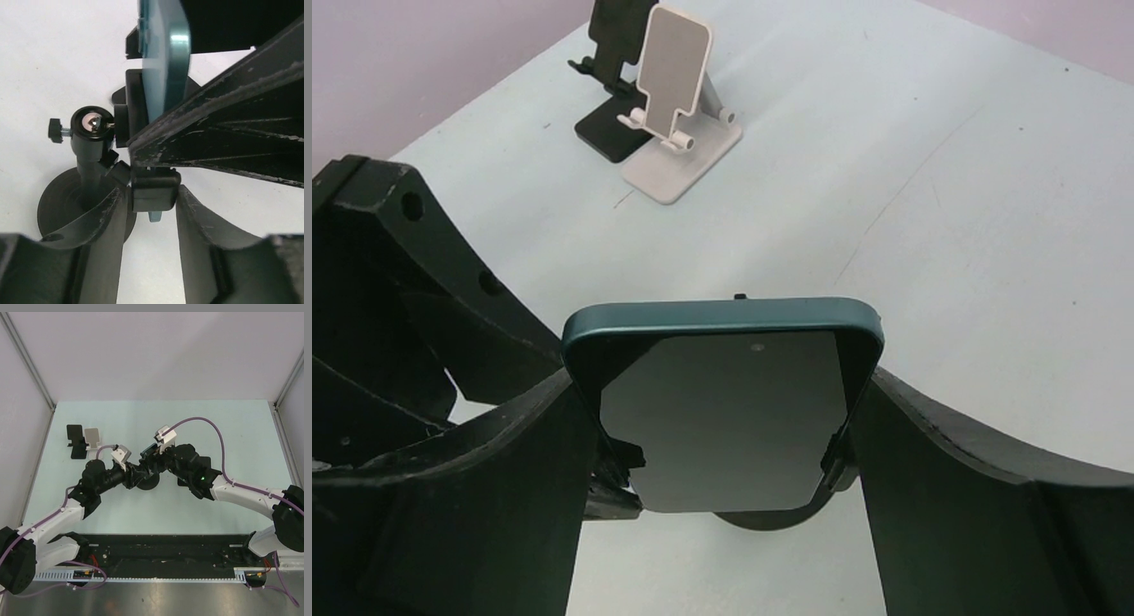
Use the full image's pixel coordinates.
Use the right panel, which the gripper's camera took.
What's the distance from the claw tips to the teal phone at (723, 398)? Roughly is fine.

Looks like 2 centimetres.

